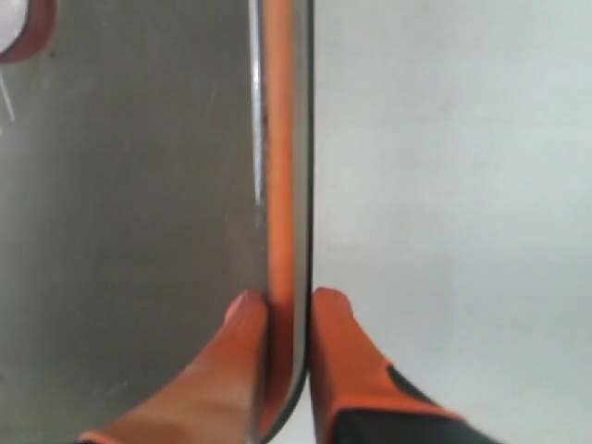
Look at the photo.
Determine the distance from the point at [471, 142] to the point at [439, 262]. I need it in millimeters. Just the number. 50
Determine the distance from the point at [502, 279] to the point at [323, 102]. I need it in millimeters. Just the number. 102
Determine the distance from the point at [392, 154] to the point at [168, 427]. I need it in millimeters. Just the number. 142
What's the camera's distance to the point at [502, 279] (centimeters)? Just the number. 18.6
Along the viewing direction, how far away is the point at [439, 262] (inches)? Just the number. 7.3
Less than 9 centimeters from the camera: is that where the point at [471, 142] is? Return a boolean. False
